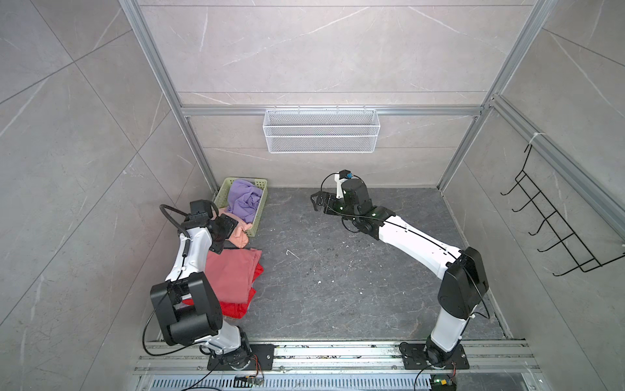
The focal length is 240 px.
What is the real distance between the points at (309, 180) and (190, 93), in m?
0.62
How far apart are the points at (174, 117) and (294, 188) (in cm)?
58.6
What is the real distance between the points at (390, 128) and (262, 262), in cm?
77.5
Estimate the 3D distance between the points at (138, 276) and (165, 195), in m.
0.29
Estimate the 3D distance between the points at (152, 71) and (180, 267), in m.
0.72
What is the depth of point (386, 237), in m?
0.59
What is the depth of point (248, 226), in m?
0.95
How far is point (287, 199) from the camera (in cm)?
118.1
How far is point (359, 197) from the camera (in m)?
0.62
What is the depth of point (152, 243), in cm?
81.6
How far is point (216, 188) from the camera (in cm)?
123.3
